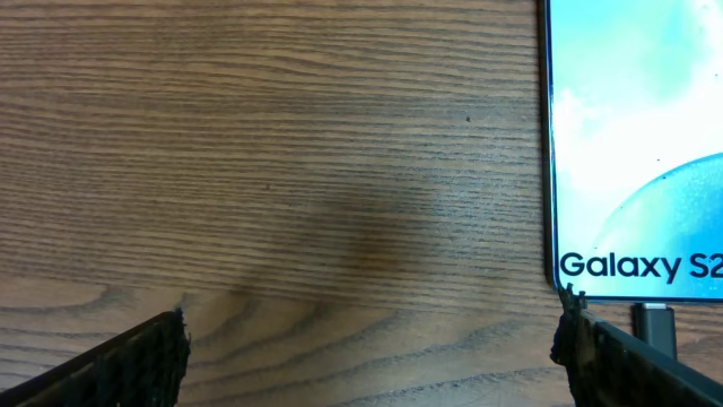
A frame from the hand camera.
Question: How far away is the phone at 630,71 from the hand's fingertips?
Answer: 14.5 centimetres

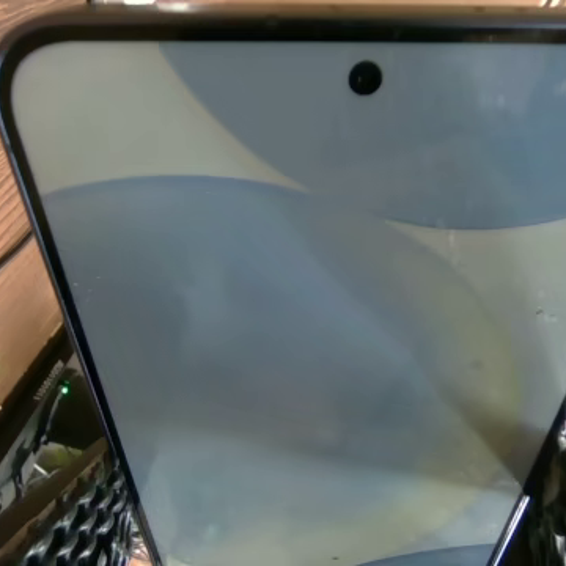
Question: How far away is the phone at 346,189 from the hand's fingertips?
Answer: 5.6 centimetres

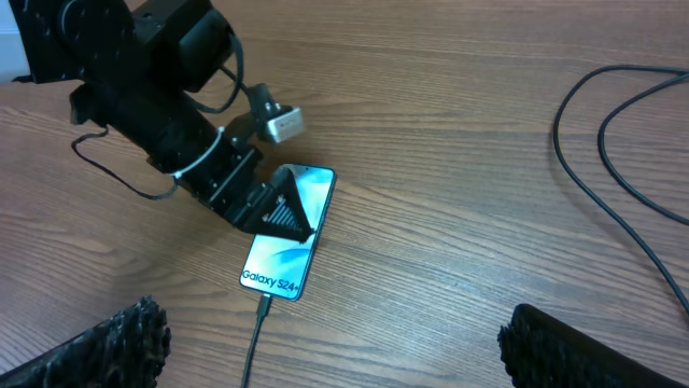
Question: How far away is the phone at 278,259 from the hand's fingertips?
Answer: 31.0 centimetres

